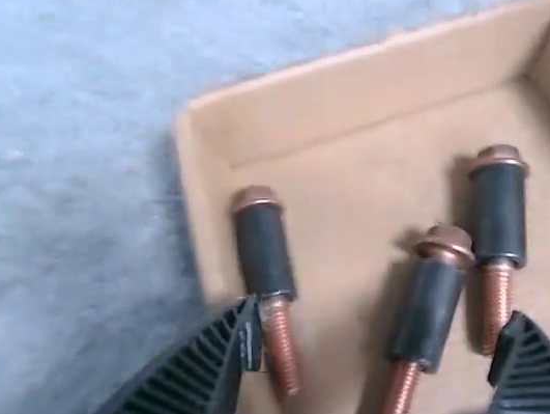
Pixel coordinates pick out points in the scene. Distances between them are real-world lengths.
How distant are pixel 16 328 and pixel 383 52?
0.564 feet

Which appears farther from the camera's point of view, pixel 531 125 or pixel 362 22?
pixel 362 22

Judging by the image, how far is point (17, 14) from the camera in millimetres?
273

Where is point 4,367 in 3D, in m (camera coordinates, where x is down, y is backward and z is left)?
(0.059, -0.176, 0.100)

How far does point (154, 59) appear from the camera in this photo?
239 mm

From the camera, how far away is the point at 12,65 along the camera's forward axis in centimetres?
25.3

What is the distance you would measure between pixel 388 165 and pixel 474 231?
0.148 ft

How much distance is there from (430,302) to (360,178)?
6.1 cm

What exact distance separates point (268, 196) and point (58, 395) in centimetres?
10.3

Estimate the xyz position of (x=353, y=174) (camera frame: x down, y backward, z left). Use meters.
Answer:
(-0.013, -0.189, -0.032)

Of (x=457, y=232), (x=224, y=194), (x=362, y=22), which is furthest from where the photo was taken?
(x=362, y=22)

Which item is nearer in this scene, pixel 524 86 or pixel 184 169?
pixel 184 169

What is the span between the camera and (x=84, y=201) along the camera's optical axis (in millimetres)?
206

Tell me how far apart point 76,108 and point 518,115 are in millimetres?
200

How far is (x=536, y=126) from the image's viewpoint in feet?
0.61

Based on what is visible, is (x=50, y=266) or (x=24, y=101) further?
(x=24, y=101)

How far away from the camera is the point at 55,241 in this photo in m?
0.20

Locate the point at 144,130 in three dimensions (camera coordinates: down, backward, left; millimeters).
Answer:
(-35, -220, 60)

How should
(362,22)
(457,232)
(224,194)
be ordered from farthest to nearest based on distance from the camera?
(362,22), (224,194), (457,232)

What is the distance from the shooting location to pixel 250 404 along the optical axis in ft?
0.39

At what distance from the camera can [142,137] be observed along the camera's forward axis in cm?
21.8

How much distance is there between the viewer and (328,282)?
17.0 centimetres

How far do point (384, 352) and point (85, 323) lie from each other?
111mm
